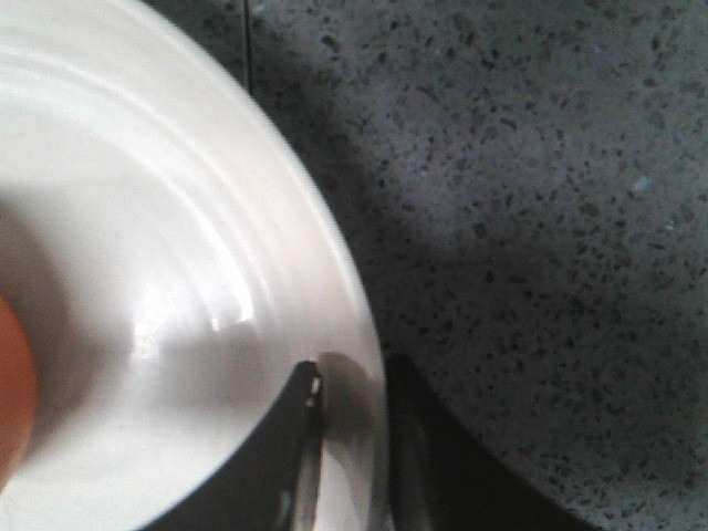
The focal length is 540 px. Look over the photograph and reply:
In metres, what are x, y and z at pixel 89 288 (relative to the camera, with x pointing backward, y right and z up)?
(-0.127, -0.061, -0.008)

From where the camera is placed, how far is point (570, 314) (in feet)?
0.42

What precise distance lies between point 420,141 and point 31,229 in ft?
0.30

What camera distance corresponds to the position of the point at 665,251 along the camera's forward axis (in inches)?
4.93

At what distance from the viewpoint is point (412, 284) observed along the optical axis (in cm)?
13.0

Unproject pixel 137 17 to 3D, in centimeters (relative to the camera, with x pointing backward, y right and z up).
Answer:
(-9.7, -3.8, 4.2)

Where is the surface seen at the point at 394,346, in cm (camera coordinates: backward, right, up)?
(-13.2, 1.1, -2.3)

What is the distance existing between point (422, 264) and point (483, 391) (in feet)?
0.11

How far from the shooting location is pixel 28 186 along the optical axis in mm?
124

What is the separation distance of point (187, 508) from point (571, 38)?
0.12m

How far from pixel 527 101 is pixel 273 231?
6.4 cm

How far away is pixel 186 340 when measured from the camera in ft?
0.42

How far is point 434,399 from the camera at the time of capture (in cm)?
9.3

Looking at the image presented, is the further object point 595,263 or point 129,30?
point 595,263

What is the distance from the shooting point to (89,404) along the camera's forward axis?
0.13 m

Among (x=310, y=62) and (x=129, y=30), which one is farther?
(x=310, y=62)

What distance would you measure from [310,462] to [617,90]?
102 millimetres

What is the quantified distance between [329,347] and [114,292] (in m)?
0.05

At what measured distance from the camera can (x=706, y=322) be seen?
4.97 inches

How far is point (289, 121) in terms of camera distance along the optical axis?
0.13 m

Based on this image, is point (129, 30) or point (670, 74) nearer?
point (129, 30)
